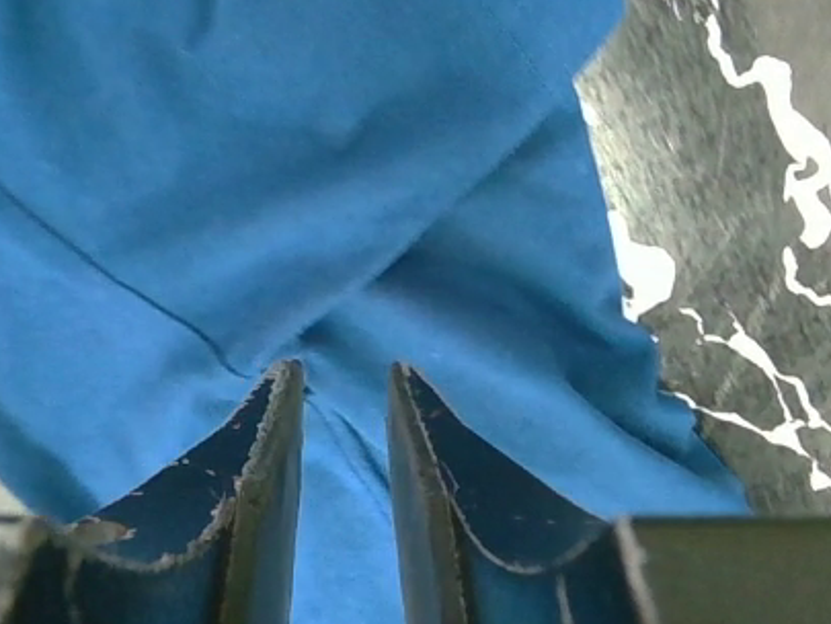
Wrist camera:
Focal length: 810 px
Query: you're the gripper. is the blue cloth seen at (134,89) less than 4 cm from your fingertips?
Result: No.
